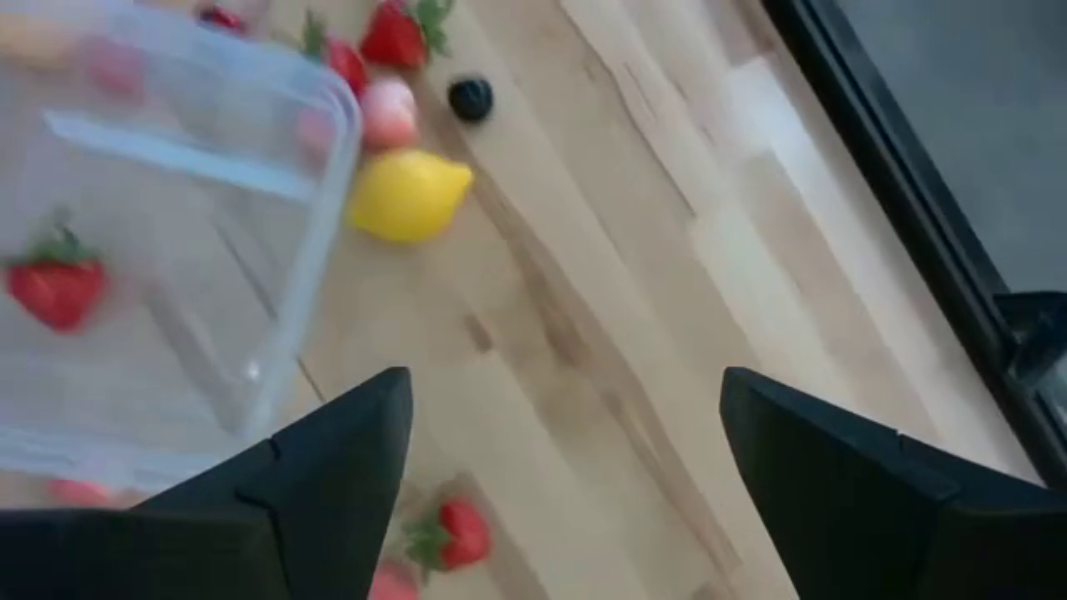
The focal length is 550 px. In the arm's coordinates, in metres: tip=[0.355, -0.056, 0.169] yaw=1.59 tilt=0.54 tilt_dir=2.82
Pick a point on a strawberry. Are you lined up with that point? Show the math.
Strawberry: at (60, 287)
Going straight down, the gripper lands at: (484, 386)
Offset right in the image ≈ -0.180 m
Offset up in the image ≈ 0.039 m
Image right, in the arm's axes = (cos(yaw), sin(yaw)) = (cos(1.59), sin(1.59)) = (-0.019, 1.000)
Image up, in the arm's axes = (-sin(yaw), cos(yaw)) = (-1.000, -0.019)
Move = offset right · image right + offset up · image up = -0.180 · (-0.019, 1.000) + 0.039 · (-1.000, -0.019) = (-0.036, -0.181) m
New position = tip + move = (0.355, -0.056) + (-0.036, -0.181) = (0.319, -0.237) m
Distance to move = √((-0.036)² + (-0.181)²) = 0.185 m
Lined up (within 0.02 m)? 0.185 ≥ 0.02, so no
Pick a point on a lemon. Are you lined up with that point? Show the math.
Lemon: at (409, 197)
Going straight down, the gripper lands at: (484, 386)
Offset right in the image ≈ -0.040 m
Offset up in the image ≈ 0.087 m
Image right, in the arm's axes = (cos(yaw), sin(yaw)) = (cos(1.59), sin(1.59)) = (-0.019, 1.000)
Image up, in the arm's axes = (-sin(yaw), cos(yaw)) = (-1.000, -0.019)
Move = offset right · image right + offset up · image up = -0.040 · (-0.019, 1.000) + 0.087 · (-1.000, -0.019) = (-0.086, -0.042) m
New position = tip + move = (0.355, -0.056) + (-0.086, -0.042) = (0.269, -0.098) m
Distance to move = √((-0.086)² + (-0.042)²) = 0.096 m
Lined up (within 0.02 m)? 0.096 ≥ 0.02, so no
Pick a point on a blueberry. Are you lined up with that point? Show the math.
Blueberry: at (470, 100)
Going straight down, the gripper lands at: (484, 386)
Offset right in the image ≈ -0.012 m
Offset up in the image ≈ 0.146 m
Image right, in the arm's axes = (cos(yaw), sin(yaw)) = (cos(1.59), sin(1.59)) = (-0.019, 1.000)
Image up, in the arm's axes = (-sin(yaw), cos(yaw)) = (-1.000, -0.019)
Move = offset right · image right + offset up · image up = -0.012 · (-0.019, 1.000) + 0.146 · (-1.000, -0.019) = (-0.146, -0.015) m
New position = tip + move = (0.355, -0.056) + (-0.146, -0.015) = (0.209, -0.071) m
Distance to move = √((-0.146)² + (-0.015)²) = 0.147 m
Lined up (within 0.02 m)? 0.147 ≥ 0.02, so no
